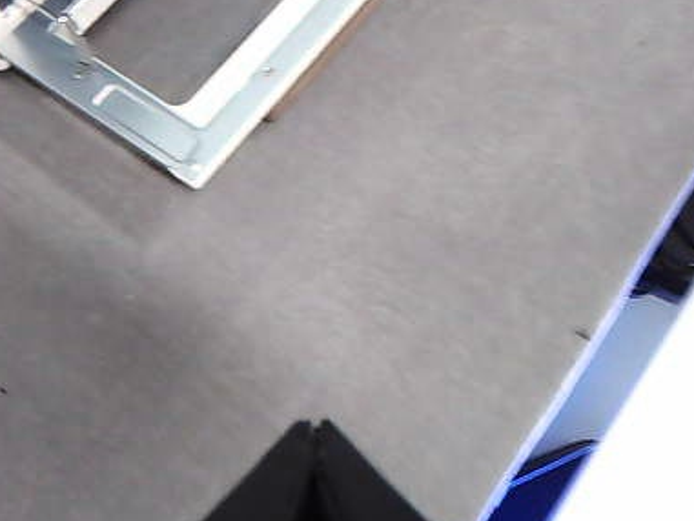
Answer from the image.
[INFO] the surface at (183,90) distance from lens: 54.0 centimetres
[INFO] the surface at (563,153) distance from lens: 52.2 centimetres
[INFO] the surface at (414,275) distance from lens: 48.9 centimetres
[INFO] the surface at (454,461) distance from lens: 44.6 centimetres
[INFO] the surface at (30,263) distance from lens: 48.9 centimetres
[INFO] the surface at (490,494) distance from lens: 43.9 centimetres
